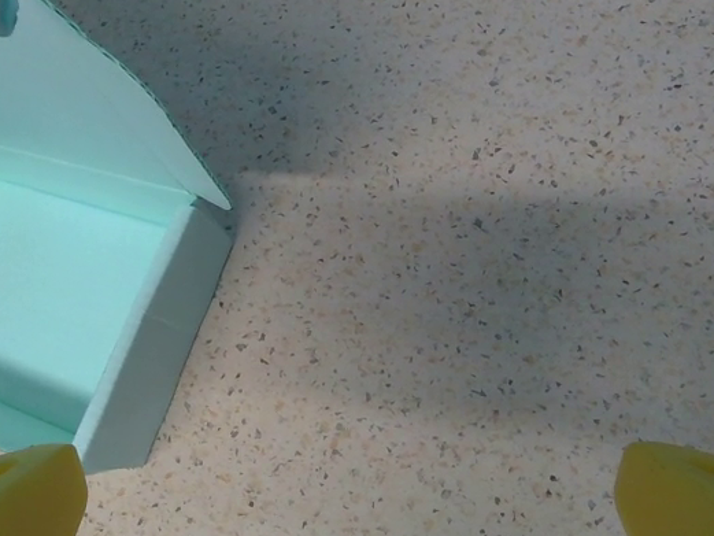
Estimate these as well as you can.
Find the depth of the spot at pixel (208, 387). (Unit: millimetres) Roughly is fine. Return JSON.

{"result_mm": 220}

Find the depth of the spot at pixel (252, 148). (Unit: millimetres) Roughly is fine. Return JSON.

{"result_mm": 252}

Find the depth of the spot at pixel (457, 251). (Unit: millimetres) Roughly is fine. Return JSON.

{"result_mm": 221}

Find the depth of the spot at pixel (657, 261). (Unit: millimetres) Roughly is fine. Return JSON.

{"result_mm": 207}

